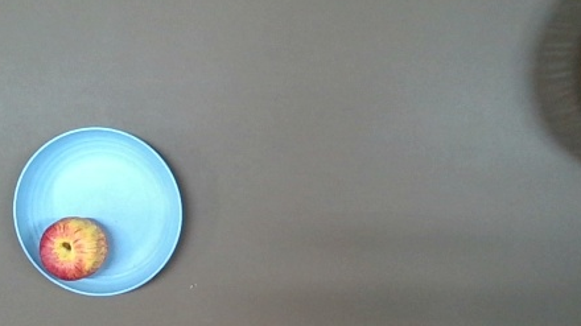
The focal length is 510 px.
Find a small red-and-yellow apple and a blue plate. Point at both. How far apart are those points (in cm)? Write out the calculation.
Small red-and-yellow apple: pixel (74, 243), depth ≈ 57.0 cm
Blue plate: pixel (101, 174), depth ≈ 61.4 cm
Difference across the image ≈ 8.3 cm
Depth difference = 61.4 − 57.0 = 4.4 cm
Distance = √(difference across the image² + depth difference²) = √(8.3² + 4.4²) = 9.4 cm
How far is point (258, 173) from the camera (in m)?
0.620
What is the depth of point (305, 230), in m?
0.629
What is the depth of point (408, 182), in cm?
62.2
